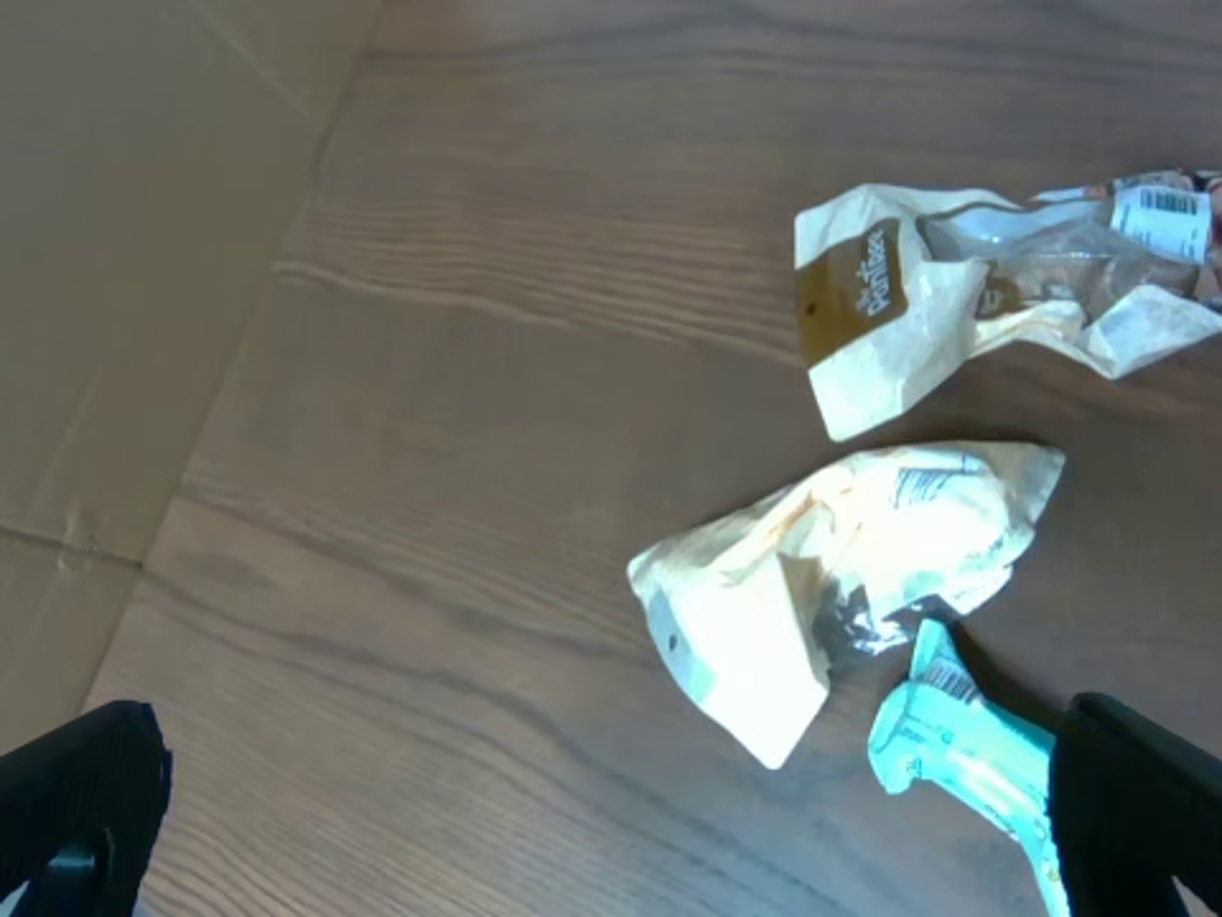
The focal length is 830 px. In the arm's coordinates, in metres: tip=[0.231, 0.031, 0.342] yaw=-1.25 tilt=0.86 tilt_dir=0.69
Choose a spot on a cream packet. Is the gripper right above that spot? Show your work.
Cream packet: pixel (1106, 271)
Going straight down, the gripper lands at: (828, 750)
Gap right in the picture ≈ 0.146 m
Gap up in the picture ≈ 0.208 m
Picture right, in the arm's axes = (cos(yaw), sin(yaw)) = (cos(-1.25), sin(-1.25)) = (0.315, -0.949)
Picture up, in the arm's axes = (-sin(yaw), cos(yaw)) = (0.949, 0.315)
Move = gap right · picture right + gap up · picture up = 0.146 · (0.315, -0.949) + 0.208 · (0.949, 0.315) = (0.243, -0.073) m
Goal = tip + move = (0.231, 0.031) + (0.243, -0.073) = (0.474, -0.042) m
Distance to move = √(0.243² + (-0.073)²) = 0.254 m
Lined up (within 0.02 m)? 0.254 ≥ 0.02, so no
